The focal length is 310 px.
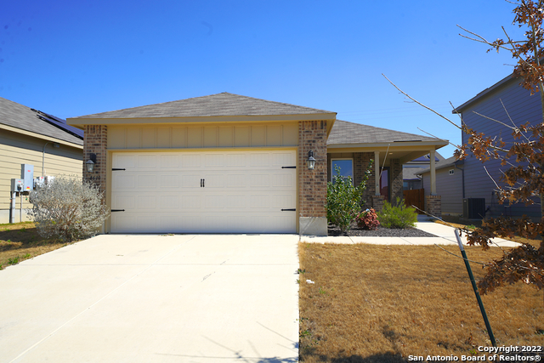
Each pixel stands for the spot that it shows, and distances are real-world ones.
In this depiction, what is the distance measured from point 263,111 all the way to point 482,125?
1162cm

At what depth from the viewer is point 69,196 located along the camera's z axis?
23.3 ft

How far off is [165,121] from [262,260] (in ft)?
15.1

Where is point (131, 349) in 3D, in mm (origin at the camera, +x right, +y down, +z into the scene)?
(-1339, 1602, 2971)

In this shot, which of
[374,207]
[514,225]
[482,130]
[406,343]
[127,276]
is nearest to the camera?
[514,225]

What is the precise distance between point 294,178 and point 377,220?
3.06 meters

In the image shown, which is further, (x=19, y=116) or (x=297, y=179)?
(x=19, y=116)

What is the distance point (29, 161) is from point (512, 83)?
18.3 m

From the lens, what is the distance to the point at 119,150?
8.37m

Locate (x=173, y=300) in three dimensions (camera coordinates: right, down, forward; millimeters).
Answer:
(-1273, 1543, 4047)

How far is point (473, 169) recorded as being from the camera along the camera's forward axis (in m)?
14.7

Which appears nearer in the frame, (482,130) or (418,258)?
(418,258)

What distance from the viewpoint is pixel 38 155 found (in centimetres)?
1178

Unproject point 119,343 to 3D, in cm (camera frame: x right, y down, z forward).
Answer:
(-151, 160, 310)

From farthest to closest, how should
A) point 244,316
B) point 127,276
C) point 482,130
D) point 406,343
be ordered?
point 482,130, point 127,276, point 244,316, point 406,343

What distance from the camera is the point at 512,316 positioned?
11.0 ft

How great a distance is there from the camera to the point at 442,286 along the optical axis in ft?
13.9

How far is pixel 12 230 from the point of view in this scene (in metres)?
8.75

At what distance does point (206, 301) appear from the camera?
4000 mm

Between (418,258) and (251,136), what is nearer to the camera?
(418,258)

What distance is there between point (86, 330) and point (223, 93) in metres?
8.68

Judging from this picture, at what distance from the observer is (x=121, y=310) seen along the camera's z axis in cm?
380

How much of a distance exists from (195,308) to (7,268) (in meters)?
4.00
